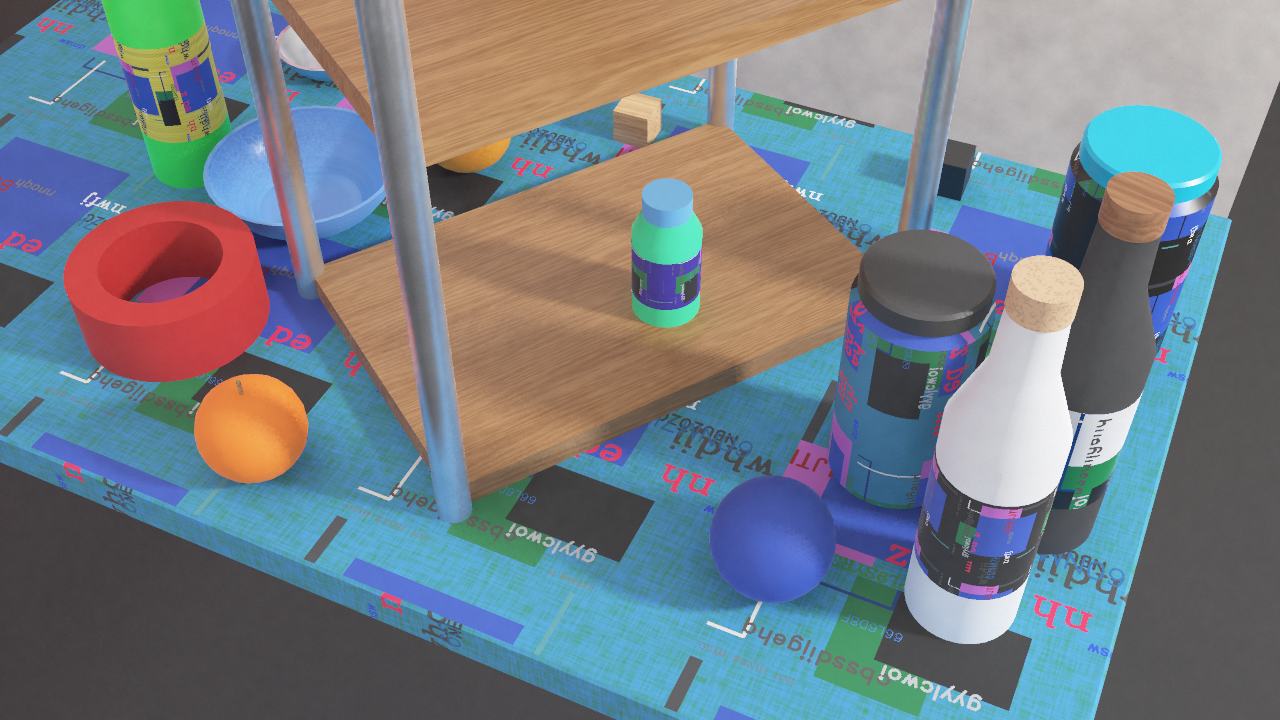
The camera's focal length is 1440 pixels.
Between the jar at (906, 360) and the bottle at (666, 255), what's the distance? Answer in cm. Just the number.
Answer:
18.3
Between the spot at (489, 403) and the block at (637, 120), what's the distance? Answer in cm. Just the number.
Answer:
28.3
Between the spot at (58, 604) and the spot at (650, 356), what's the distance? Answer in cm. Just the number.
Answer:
103.8
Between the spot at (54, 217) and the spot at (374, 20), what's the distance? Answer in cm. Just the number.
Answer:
51.5
